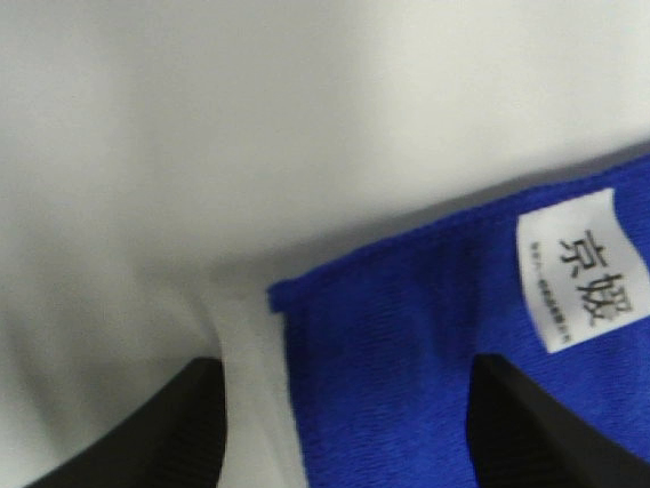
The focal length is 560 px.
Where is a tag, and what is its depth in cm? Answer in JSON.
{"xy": [586, 280], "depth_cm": 13.1}
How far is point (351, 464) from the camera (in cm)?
14.0
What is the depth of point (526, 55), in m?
0.123
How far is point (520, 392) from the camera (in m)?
0.099
